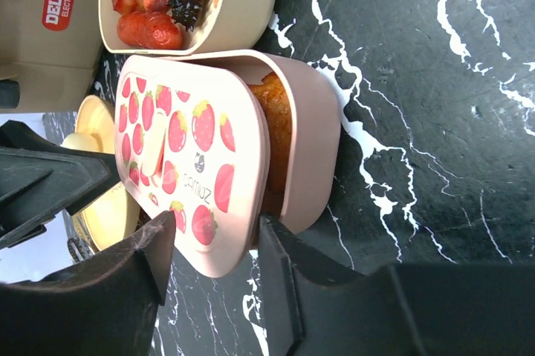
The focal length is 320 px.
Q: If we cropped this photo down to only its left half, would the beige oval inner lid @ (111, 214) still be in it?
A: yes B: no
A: A
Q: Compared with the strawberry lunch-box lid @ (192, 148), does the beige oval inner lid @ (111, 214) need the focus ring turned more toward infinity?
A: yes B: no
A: A
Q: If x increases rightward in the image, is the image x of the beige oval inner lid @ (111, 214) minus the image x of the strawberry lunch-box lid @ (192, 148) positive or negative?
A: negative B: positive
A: A
